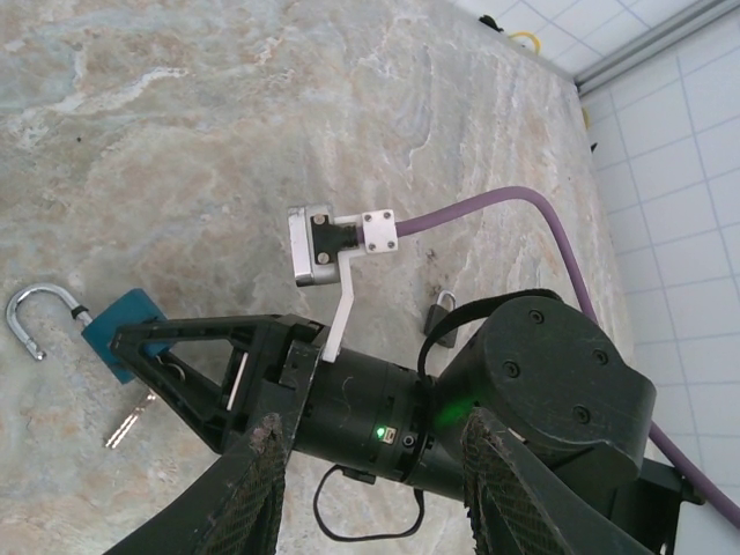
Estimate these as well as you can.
Need the camera-distance difference: the surface at 683,436 minus the surface at 215,250.
[A] 350 millimetres
[B] 703 millimetres
[C] 174 millimetres
[D] 1412 millimetres
Answer: [A]
Give the 3D distance separating the surface at 592,195 and the key at 146,401.
[A] 637 millimetres
[B] 1115 millimetres
[C] 1953 millimetres
Answer: [A]
Range to the key at 146,401?
[A] 92 millimetres
[B] 181 millimetres
[C] 254 millimetres
[D] 129 millimetres
Answer: [C]
is the surface at 286,51 closer than 230 millimetres to the camera
[A] No
[B] Yes
Answer: [A]
I want to know how far the surface at 97,186 is from the surface at 312,511.
[A] 160 millimetres
[B] 370 millimetres
[C] 243 millimetres
Answer: [C]
I'm trying to figure out if the surface at 592,195 or the surface at 228,431 is closer to the camera. Which?
[A] the surface at 592,195
[B] the surface at 228,431
Answer: [B]
